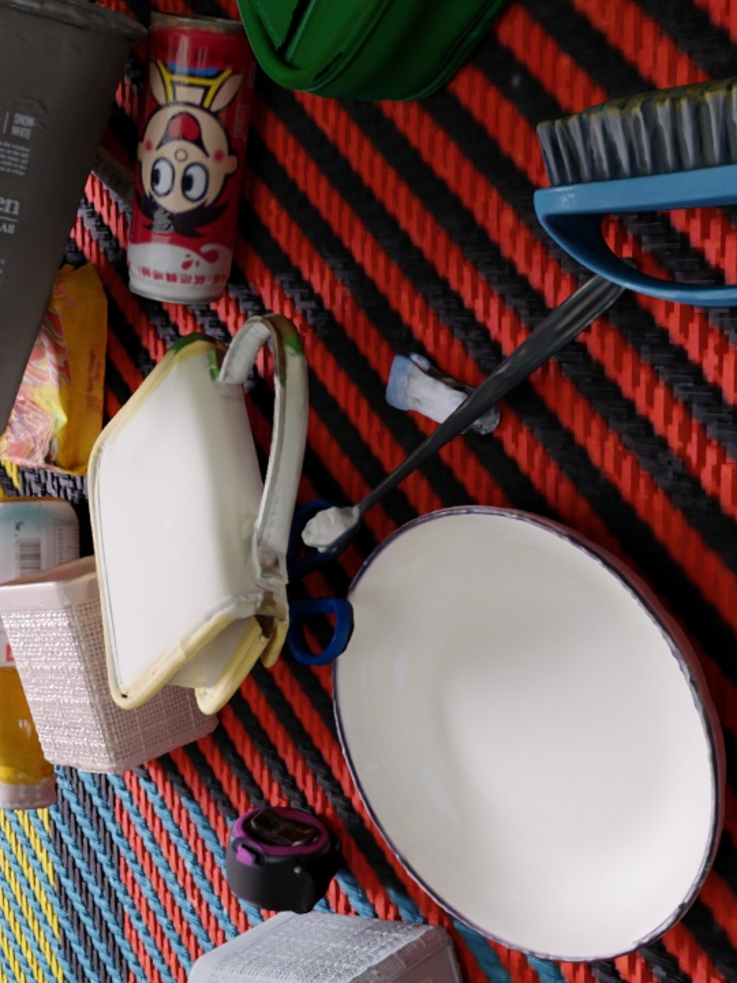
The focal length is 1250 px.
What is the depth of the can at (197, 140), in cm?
61.5
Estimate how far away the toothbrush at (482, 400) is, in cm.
51.3
